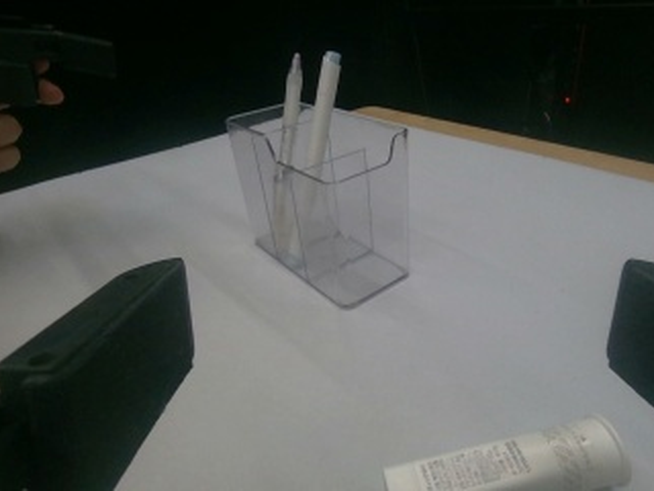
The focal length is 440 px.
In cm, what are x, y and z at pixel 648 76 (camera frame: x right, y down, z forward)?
(117.2, -61.4, 154.8)

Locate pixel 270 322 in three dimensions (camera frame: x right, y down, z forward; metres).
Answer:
(-0.035, 0.048, 0.278)

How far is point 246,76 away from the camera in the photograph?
84.7 cm

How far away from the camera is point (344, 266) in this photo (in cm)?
26.7

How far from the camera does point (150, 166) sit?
557mm

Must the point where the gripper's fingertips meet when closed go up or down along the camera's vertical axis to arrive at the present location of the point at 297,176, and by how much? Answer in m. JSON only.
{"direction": "up", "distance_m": 0.048}

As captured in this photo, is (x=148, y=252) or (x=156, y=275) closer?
(x=156, y=275)

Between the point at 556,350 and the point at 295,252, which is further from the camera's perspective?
the point at 295,252

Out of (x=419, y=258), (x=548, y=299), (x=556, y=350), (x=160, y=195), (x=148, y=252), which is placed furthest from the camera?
(x=160, y=195)

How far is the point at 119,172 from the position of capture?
0.55 metres

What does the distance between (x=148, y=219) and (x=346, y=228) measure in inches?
9.74

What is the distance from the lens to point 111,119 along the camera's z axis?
0.69 meters

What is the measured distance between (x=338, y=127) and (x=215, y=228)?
15.3 cm

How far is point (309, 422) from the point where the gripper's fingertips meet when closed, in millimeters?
128

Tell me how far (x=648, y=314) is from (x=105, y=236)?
1.359 ft

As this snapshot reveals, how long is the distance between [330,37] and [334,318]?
2.851 feet

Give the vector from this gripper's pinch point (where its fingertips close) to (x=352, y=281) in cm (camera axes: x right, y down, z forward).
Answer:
(0.2, 1.4, 16.5)

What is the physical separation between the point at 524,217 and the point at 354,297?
0.17 m

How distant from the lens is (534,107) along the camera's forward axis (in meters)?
1.86

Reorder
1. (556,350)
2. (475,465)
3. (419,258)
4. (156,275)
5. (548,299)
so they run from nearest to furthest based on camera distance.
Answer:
1. (156,275)
2. (475,465)
3. (556,350)
4. (548,299)
5. (419,258)

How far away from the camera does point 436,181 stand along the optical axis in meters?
0.44

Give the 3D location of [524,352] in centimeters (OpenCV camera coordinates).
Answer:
(10.6, 5.8, 23.3)

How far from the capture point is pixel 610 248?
30.6cm

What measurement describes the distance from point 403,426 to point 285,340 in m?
0.09

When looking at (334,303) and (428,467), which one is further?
(334,303)

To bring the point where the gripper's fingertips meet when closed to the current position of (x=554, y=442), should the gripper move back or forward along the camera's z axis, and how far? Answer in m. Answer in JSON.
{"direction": "forward", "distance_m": 0.051}

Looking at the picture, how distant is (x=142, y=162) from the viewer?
576 mm
